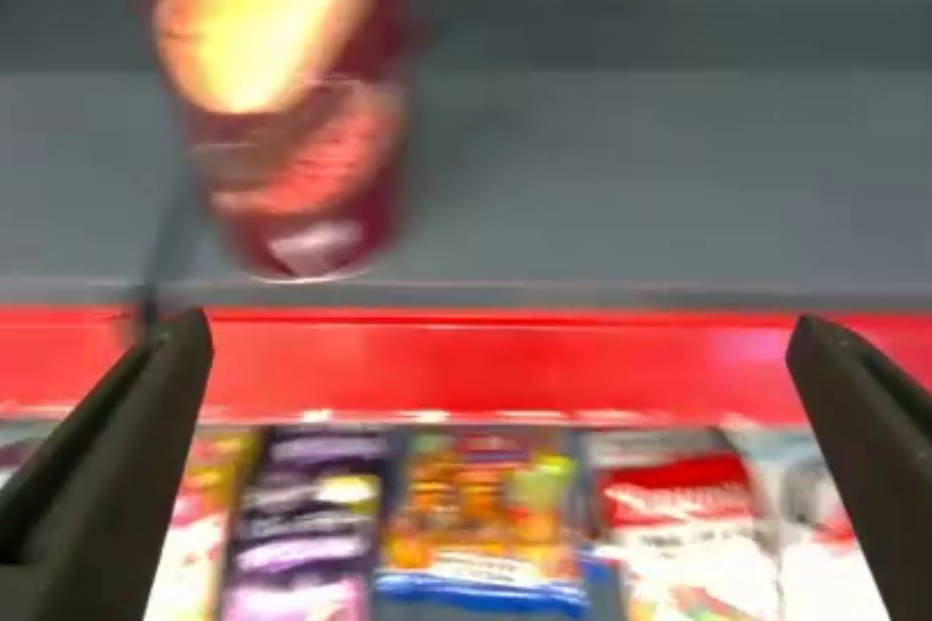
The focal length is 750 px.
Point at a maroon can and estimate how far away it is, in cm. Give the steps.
Location: (282, 106)
Edge pixels: (186, 114), (405, 114)
Size in the image = 405 - 186 = 219 px
True size ≈ 6.4 cm
Depth = focal length × true size / size in the image = 750 × 6.4 / 219 = 21.9 cm
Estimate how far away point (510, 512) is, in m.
0.610
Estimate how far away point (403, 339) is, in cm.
24.3
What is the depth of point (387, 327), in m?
0.241
